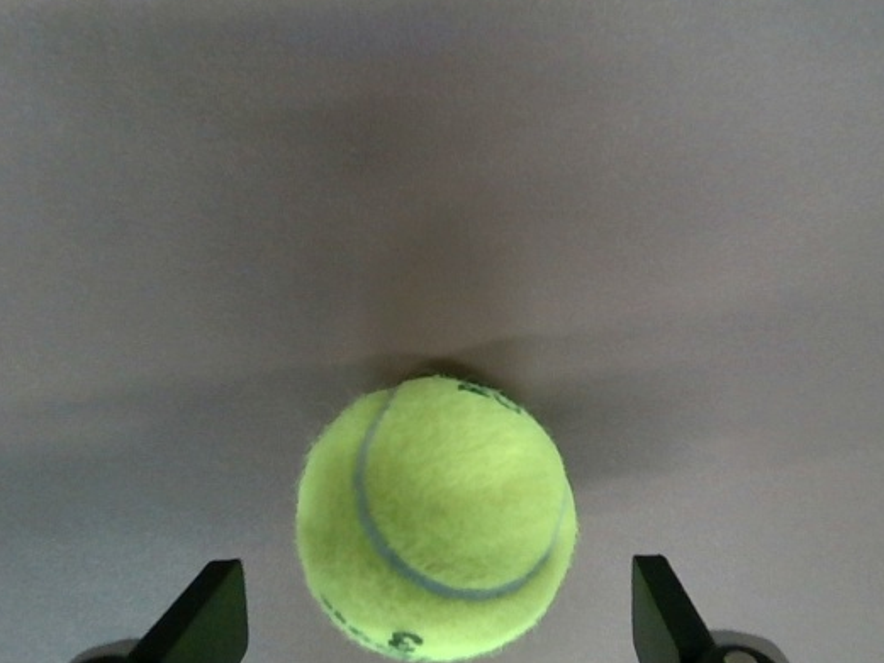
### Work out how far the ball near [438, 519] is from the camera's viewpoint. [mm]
126 millimeters

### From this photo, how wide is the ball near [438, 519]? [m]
0.06 meters

